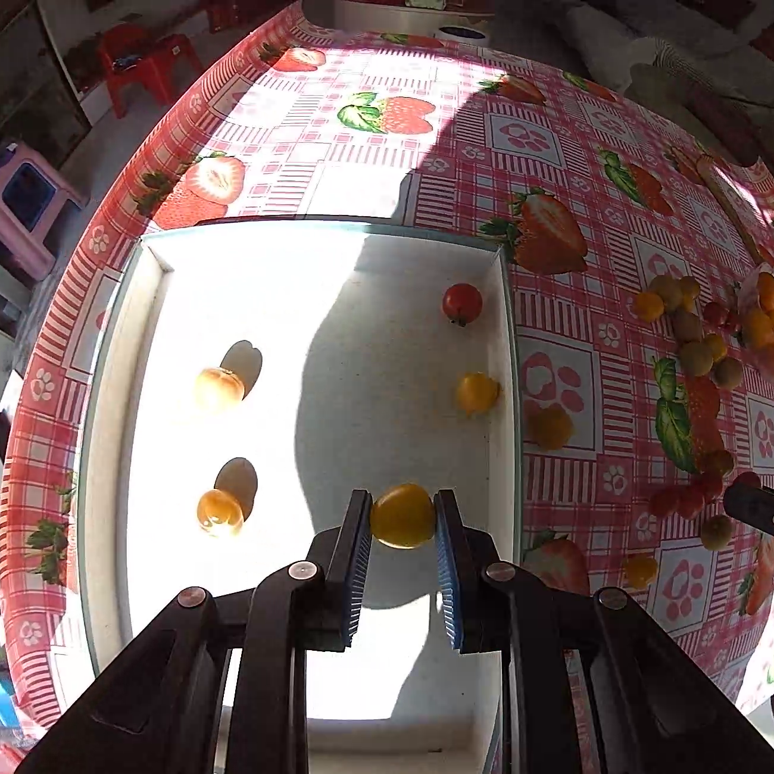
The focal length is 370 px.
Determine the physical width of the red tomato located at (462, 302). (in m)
Looks like 0.022 meters.

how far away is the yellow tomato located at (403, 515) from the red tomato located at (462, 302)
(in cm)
It's about 11.7 centimeters.

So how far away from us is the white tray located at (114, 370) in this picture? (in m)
Looks like 0.152 meters.

